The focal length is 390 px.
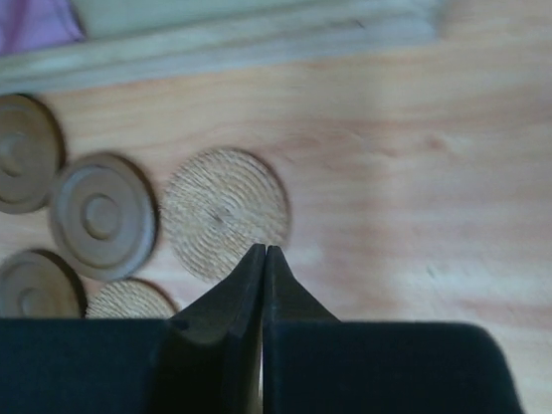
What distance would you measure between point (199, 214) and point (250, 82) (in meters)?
0.110

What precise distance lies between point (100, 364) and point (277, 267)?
0.087 metres

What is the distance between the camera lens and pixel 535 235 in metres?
0.243

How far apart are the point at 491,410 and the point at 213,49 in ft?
0.862

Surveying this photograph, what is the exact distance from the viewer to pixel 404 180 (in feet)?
0.866

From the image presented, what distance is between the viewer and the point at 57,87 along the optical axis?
33.8 cm

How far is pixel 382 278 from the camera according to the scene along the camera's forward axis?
10.80 inches

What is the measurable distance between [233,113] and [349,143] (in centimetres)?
9.2

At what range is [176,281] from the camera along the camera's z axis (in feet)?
1.069

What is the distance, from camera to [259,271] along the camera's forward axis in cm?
11.4

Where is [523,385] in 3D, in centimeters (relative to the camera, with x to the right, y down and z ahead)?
(16.5, 11.9, 25.2)

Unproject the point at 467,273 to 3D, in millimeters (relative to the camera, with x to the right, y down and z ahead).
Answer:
(129, 45, 257)

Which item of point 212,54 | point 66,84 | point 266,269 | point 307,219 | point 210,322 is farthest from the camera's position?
point 66,84

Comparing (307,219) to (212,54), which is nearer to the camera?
(212,54)

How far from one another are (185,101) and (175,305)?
0.169 m

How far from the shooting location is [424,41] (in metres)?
0.252

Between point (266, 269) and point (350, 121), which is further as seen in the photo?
point (350, 121)

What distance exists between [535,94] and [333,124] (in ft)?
0.419

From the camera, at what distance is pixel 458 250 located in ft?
0.845

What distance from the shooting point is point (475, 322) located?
258mm

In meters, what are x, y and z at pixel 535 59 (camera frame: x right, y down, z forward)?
(0.161, -0.092, 0.234)

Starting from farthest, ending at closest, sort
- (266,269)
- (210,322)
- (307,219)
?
1. (307,219)
2. (266,269)
3. (210,322)

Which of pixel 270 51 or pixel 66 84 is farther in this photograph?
pixel 66 84
